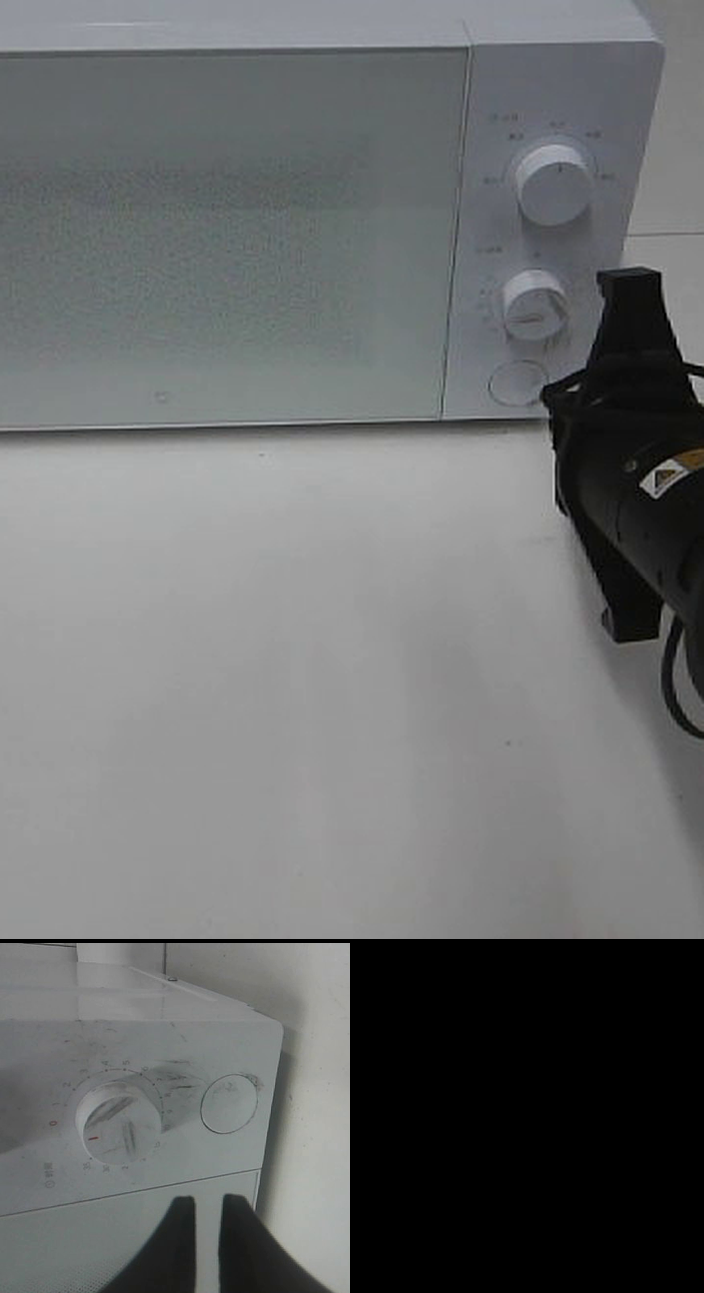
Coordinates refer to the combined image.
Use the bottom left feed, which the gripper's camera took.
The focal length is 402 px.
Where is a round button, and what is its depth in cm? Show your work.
Location: (229, 1102)
Edges: (207, 1126), (251, 1082)
Apparent span = √((251 - 207)² + (1126 - 1082)²) = 62 px
Real span ≈ 3.5 cm
Depth = focal length · real span / apparent span = 402 · 3.5 / 62 = 22.7 cm
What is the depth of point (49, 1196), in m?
0.20
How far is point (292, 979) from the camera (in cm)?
23.7
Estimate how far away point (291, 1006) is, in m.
0.24
